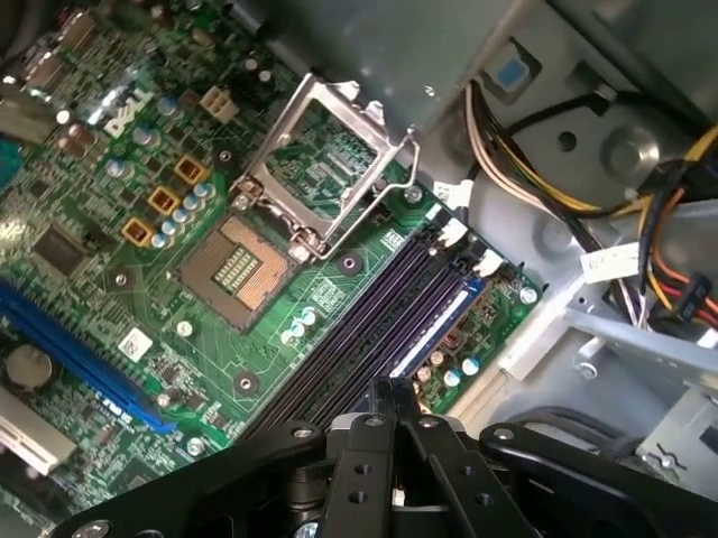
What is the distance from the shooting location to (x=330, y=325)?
20.6 cm

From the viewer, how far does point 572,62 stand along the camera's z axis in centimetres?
21.1

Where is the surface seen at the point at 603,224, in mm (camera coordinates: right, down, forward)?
(115, -23, 208)

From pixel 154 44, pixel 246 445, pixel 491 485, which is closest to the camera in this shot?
pixel 491 485

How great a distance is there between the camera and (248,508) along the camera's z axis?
0.096m

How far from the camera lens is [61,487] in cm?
20.7

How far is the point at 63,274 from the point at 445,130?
190mm

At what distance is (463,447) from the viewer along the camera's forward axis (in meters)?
0.102

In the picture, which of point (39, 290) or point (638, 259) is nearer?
point (638, 259)

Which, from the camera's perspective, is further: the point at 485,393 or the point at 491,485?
the point at 485,393

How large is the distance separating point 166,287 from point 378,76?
0.432ft

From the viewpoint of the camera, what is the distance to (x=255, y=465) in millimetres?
97

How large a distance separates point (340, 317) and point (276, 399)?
4.8 cm

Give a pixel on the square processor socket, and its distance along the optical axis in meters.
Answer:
[241,263], 0.204 meters

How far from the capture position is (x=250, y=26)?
7.88 inches

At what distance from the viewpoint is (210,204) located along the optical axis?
202 millimetres

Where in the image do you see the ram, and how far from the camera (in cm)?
(432, 325), 20.0 cm

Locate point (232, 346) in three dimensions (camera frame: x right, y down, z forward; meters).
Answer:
(-0.059, 0.034, 0.207)

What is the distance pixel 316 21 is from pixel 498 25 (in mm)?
89
